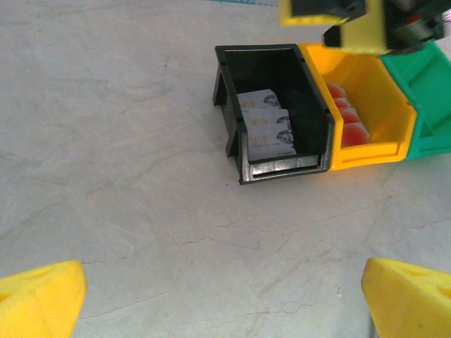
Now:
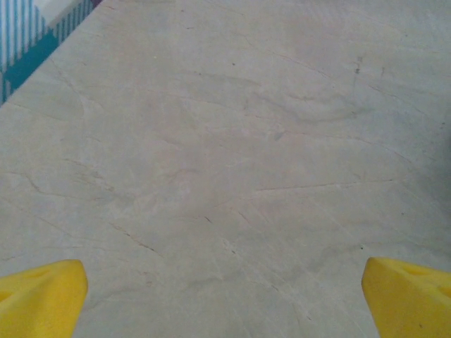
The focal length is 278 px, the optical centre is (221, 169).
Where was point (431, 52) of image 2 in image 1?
[206, 50]
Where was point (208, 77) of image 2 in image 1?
[72, 81]
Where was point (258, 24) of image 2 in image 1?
[100, 39]
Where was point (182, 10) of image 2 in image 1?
[39, 31]
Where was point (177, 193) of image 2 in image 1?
[69, 153]
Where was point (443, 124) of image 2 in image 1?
[209, 91]
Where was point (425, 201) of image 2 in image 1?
[199, 130]
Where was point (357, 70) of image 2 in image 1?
[166, 65]
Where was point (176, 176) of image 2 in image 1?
[66, 144]
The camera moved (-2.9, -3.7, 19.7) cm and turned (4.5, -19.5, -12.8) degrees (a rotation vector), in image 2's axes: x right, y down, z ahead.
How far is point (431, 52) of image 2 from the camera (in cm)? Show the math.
In image 1: (206, 50)
Lens distortion: small
Without the rotation = (206, 50) rotated by (-4.5, 19.5, 12.8) degrees = (327, 80)
Disparity in x = 327 - 431 = -104 px
Pixels from centre = 327 - 221 = 106 px
Depth = (focal length * move right - pixels from centre * move ahead) / disparity = (278 * (-2.9) - 106 * 19.7) / (-104) = (-806.2 - 2088.2) / (-104) = -2894.4 / (-104) = 27.8 cm
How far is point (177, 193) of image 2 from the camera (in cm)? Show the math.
In image 1: (69, 153)
Lens distortion: small
Without the rotation = (69, 153) rotated by (-4.5, 19.5, 12.8) degrees = (180, 156)
Disparity in y = 156 - 193 = -37 px
Pixels from centre = 156 - 169 = -13 px
Depth = (focal length * move down - pixels from centre * move ahead) / disparity = (278 * (-3.7) - (-13) * 19.7) / (-37) = (-1028.6 - (-256.1)) / (-37) = -772.5 / (-37) = 20.9 cm
